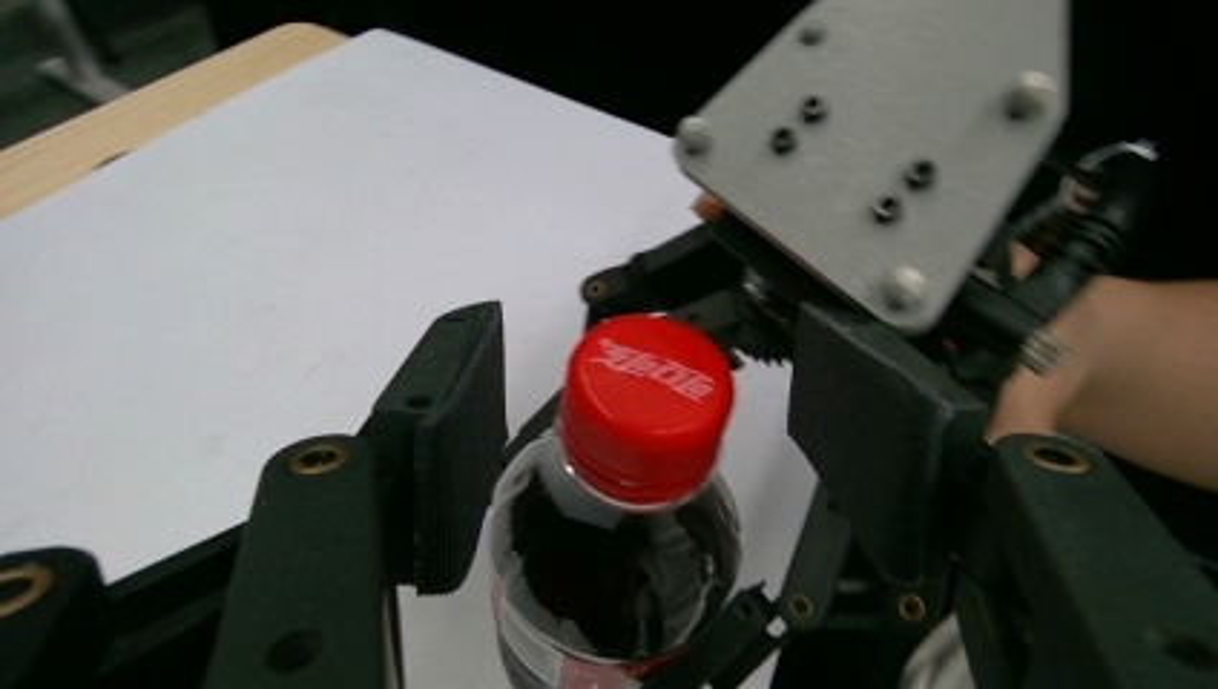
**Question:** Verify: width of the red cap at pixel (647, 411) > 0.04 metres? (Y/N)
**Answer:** N

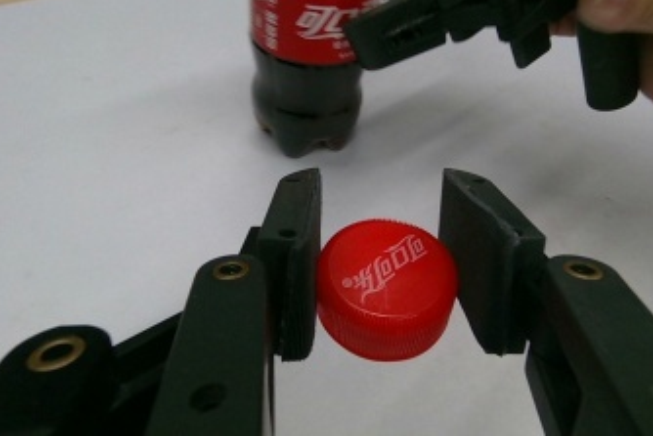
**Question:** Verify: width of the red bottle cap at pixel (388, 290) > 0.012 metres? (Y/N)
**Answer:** Y

